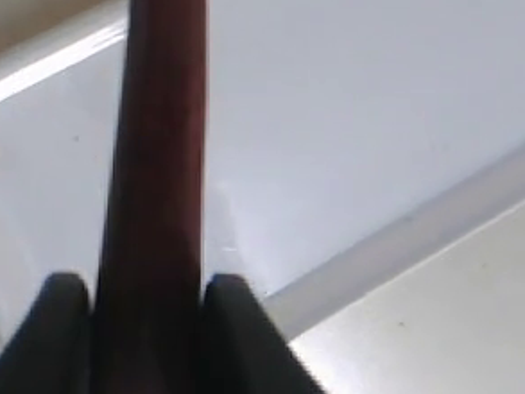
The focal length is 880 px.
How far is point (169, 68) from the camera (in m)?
0.11
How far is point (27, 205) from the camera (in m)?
0.26
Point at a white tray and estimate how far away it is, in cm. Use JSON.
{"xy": [425, 29], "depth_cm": 30.1}
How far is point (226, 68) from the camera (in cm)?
26.7
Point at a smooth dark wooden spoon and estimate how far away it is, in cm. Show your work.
Position in the image: (146, 310)
Opposite edges: (121, 109), (205, 114)
Size in the image = sqrt((205 - 121)**2 + (114 - 109)**2) = 84 px
Physical size ~ 1.1 cm
Distance from the camera = focal length * physical size / size in the image = 880 * 1.1 / 84 = 11.5 cm
